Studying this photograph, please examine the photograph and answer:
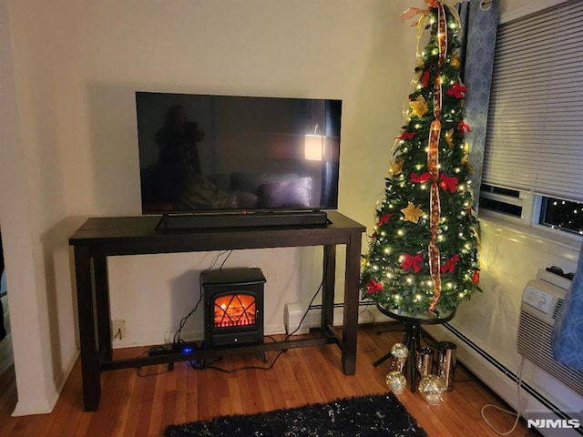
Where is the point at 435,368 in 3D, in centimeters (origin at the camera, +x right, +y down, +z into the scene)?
(87, 90, 250)

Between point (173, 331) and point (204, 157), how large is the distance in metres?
1.25

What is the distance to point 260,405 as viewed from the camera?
2.18 metres

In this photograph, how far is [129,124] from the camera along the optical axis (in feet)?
8.11

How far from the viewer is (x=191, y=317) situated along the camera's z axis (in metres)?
2.77

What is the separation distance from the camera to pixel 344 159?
2830 millimetres

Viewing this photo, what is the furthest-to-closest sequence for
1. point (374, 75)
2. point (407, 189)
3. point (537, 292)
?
point (374, 75) → point (407, 189) → point (537, 292)

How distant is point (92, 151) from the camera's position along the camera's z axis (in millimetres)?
2463

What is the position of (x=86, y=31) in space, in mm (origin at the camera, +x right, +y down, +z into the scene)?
(-1148, -1051, 2340)

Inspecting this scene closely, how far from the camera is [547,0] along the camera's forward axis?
1960 mm

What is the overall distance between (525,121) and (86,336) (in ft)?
8.09

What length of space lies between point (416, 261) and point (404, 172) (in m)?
0.48

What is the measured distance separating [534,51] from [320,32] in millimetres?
1221

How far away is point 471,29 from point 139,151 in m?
1.91

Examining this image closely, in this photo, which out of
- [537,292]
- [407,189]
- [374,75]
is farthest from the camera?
[374,75]

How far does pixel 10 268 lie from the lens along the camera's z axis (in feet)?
6.29

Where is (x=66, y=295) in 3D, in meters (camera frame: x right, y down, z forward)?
(-1.32, 0.45, 2.44)

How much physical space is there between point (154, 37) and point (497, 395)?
280cm

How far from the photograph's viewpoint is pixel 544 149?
204 cm

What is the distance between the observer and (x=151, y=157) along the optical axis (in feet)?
7.09

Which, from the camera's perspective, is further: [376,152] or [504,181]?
[376,152]

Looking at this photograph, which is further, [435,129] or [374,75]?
[374,75]
